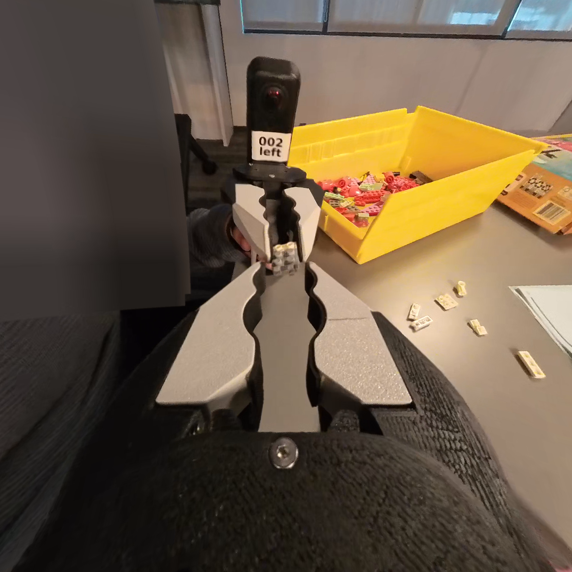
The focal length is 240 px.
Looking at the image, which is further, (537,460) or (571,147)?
(571,147)

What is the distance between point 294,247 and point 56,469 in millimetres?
244

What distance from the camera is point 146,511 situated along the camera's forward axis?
0.139 ft

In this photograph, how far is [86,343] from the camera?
200mm

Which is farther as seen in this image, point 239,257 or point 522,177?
point 522,177

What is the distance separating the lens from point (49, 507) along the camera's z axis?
177 mm

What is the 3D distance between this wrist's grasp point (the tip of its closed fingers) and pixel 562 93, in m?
3.90

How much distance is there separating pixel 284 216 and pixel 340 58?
2838 mm

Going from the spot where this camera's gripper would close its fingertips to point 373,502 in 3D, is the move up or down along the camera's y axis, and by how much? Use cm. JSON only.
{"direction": "down", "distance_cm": 5.3}

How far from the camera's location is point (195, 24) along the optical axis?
1.89m

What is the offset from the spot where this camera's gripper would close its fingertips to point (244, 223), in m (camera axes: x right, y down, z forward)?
(-0.029, -0.030, 0.014)

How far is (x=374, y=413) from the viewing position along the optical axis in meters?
0.06

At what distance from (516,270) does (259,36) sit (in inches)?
111.89

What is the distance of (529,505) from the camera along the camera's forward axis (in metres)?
0.16

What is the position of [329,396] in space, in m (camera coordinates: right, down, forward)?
(0.013, 0.032, 0.070)

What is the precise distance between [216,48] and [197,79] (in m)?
0.30

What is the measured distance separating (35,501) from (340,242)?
349 mm

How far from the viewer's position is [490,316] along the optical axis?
0.849ft

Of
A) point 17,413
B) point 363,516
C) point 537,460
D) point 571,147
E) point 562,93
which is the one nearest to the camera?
point 363,516

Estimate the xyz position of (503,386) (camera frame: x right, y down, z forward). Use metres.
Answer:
(0.191, 0.089, 0.211)

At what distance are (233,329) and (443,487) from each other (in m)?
0.07

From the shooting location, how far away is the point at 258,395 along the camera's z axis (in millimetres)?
202

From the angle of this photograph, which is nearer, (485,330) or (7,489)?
(7,489)

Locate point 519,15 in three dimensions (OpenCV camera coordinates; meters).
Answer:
(1.956, -2.268, 2.011)

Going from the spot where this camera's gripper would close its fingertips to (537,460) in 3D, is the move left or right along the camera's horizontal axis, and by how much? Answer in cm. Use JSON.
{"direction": "right", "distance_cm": 18.5}

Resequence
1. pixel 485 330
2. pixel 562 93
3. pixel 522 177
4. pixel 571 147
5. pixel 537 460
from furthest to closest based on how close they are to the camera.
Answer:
pixel 562 93 → pixel 571 147 → pixel 522 177 → pixel 485 330 → pixel 537 460

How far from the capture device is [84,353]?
0.20 m
